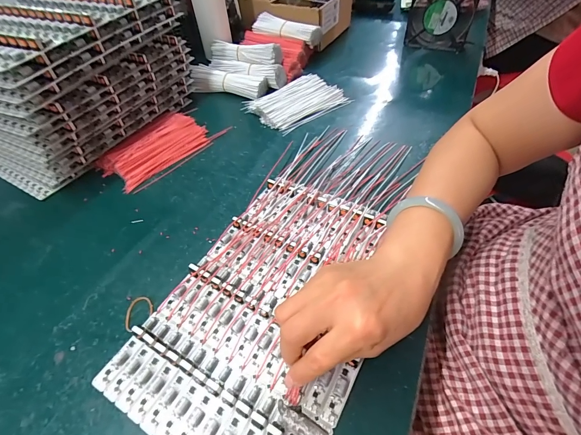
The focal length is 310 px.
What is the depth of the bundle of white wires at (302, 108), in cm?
54.3
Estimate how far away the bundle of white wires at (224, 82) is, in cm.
57.5
